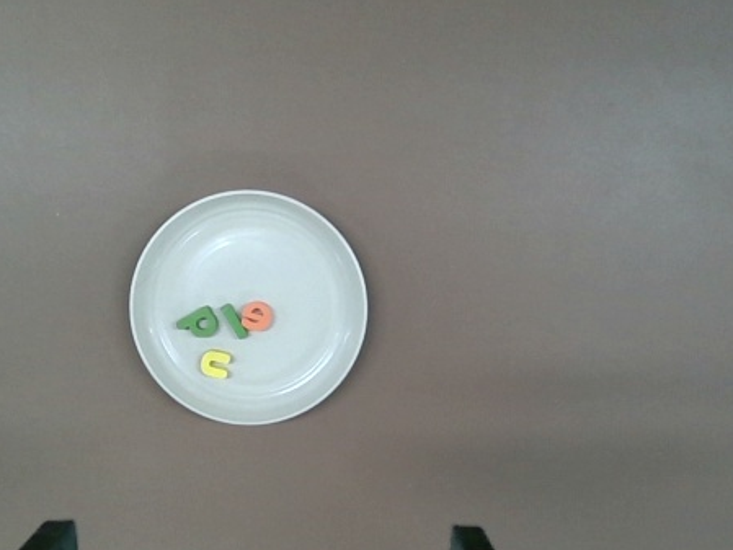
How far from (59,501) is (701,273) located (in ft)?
1.981

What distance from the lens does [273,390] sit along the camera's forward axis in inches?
21.27

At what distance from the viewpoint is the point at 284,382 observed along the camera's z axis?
1.779 feet

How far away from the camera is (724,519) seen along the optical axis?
590mm

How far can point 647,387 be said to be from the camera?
577mm

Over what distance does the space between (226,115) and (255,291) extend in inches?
5.90

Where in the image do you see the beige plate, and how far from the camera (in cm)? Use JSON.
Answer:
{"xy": [275, 252], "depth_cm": 53.7}

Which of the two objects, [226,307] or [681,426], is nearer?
[226,307]

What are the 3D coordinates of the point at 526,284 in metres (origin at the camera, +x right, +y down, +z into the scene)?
(0.137, 0.009, 0.562)

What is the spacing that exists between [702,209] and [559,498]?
28.2 centimetres

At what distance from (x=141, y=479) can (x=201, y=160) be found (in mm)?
286

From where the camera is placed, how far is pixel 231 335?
1.764 ft

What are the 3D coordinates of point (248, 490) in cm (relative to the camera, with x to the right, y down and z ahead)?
(-10.6, 19.3, 55.0)

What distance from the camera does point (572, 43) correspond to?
0.552 m

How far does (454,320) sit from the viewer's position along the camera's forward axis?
55.8 cm

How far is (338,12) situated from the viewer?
1.744ft

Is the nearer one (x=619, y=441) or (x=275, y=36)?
(x=275, y=36)
